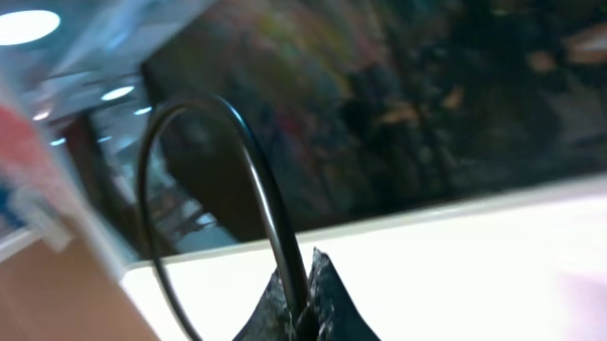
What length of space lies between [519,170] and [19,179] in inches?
44.46

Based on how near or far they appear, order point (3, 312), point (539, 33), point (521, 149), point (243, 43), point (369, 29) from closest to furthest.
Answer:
point (539, 33), point (521, 149), point (369, 29), point (243, 43), point (3, 312)

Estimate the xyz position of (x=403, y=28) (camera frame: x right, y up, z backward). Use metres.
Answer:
(0.150, 0.214, -0.491)

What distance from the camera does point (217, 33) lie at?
637 millimetres

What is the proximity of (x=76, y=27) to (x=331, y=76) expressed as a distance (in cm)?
64.0

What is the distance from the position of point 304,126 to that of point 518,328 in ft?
1.508

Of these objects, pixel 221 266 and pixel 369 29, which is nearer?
pixel 369 29

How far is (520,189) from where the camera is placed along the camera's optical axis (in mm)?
478

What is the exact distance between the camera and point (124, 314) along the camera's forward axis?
97.3 cm

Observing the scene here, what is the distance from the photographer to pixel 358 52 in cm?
53.1

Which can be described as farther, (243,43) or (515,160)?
(243,43)

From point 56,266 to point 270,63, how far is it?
808 mm

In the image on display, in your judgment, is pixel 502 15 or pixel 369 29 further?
pixel 369 29

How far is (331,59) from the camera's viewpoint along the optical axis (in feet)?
1.823

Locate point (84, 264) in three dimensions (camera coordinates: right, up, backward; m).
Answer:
(-0.632, -0.270, -0.923)

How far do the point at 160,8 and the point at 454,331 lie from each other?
32.38 inches

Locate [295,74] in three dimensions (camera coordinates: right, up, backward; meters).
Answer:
(-0.015, 0.175, -0.594)

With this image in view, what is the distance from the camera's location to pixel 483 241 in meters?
0.445

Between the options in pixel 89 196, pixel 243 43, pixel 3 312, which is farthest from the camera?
pixel 89 196

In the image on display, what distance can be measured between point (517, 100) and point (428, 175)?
0.541 ft

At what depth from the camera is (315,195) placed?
65.0 centimetres

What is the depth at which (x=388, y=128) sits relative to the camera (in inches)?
21.59

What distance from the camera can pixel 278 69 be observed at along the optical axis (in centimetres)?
60.5
